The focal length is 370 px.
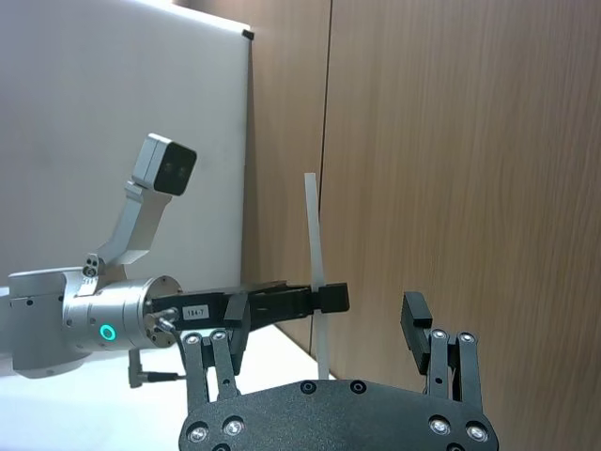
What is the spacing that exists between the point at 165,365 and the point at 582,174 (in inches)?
25.82

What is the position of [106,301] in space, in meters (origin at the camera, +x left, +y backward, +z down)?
(0.150, -0.280, 0.058)

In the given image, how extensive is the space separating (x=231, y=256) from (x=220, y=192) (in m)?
0.176

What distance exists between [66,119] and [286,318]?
74.6 cm

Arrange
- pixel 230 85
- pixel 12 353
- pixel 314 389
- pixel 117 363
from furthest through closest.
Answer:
pixel 230 85, pixel 117 363, pixel 12 353, pixel 314 389

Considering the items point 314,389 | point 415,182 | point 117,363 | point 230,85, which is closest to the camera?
point 314,389

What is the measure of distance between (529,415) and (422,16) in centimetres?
45.6

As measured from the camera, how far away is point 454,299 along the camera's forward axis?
420 mm

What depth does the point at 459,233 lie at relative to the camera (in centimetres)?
41.3

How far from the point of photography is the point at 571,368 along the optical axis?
31.8cm

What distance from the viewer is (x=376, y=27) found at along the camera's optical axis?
51.9 cm

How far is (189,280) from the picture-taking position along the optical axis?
946 mm

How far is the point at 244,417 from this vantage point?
0.353 ft

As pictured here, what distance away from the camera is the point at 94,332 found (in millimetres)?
279

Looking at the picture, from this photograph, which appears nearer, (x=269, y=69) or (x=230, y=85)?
(x=269, y=69)

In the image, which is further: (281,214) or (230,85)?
(230,85)

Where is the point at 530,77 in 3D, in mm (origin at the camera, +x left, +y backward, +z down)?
(-213, -341, -138)

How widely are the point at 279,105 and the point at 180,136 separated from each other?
256 mm

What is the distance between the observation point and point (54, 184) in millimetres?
759

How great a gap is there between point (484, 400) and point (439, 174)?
254mm

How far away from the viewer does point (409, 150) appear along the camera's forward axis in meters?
0.473

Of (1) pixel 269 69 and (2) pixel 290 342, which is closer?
(2) pixel 290 342

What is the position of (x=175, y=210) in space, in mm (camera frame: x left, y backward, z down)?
(308, -894, -35)
